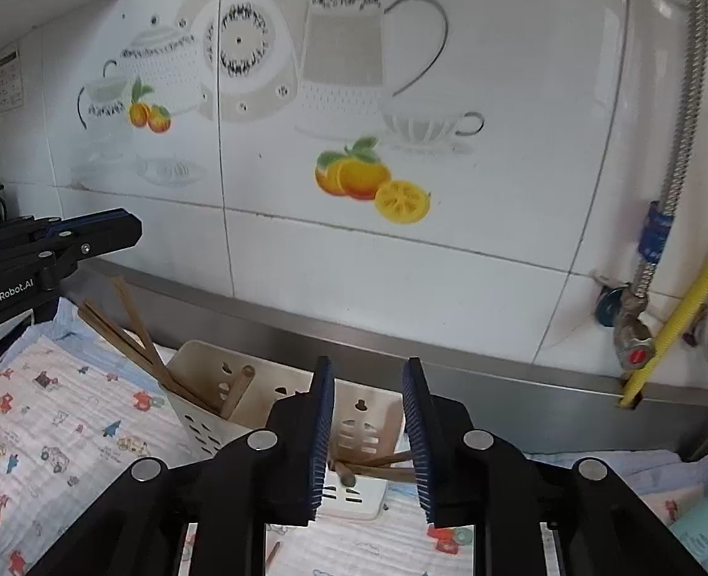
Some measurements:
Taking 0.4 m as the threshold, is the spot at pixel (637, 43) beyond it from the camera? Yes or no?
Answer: no
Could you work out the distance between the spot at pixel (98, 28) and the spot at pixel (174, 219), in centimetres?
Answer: 25.2 cm
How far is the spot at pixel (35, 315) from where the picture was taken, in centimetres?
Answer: 50.1 cm
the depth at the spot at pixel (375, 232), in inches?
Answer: 13.0 in
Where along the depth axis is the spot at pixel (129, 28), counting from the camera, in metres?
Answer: 0.277 m
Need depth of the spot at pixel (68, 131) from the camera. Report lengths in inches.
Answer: 14.5 in
